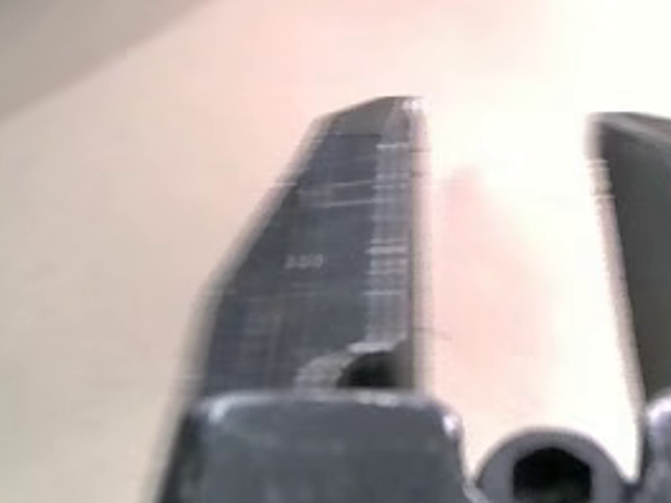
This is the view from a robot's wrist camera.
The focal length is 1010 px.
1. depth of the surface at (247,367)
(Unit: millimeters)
66 mm
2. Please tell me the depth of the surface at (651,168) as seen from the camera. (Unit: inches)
3.3 in
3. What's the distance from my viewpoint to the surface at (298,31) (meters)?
0.139 m
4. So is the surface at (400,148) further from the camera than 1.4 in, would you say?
Yes
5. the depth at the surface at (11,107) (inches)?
5.4 in
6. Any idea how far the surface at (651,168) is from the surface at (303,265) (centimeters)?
3.2 cm
